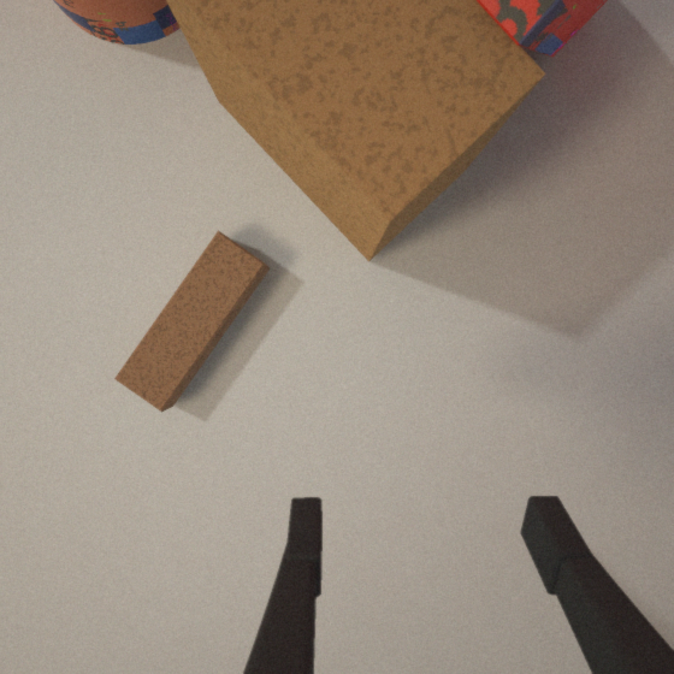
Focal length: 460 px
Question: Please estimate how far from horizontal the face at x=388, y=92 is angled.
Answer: 0 deg.

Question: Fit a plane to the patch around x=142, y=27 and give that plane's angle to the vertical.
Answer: 1 deg.

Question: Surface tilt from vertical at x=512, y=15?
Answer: 52 deg.

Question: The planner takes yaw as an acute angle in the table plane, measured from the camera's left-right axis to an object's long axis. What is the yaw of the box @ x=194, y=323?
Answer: 55 deg.

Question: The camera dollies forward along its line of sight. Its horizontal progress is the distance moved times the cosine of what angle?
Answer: 89 deg.

